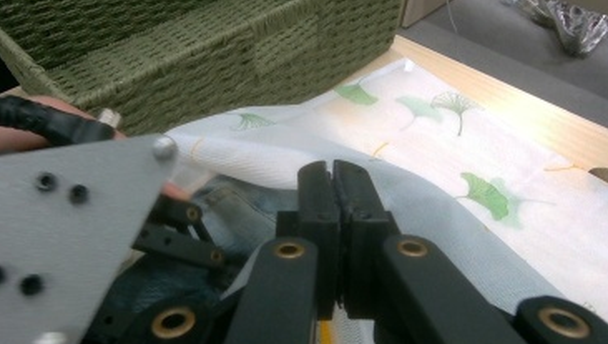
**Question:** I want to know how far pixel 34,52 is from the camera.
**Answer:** roughly 385 millimeters

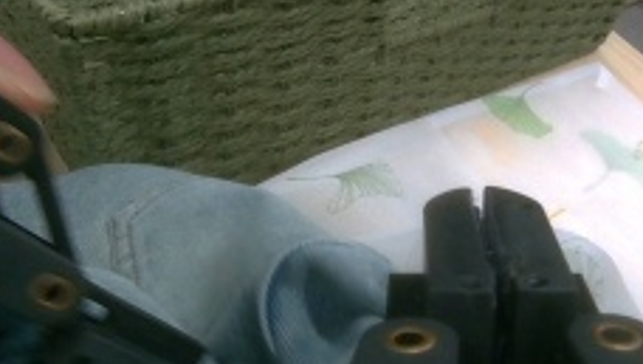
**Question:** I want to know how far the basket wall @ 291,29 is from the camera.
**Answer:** roughly 265 millimeters

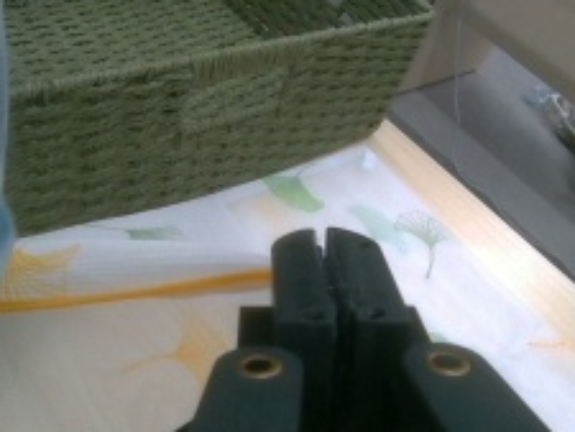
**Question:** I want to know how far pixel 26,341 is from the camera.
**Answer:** roughly 277 millimeters

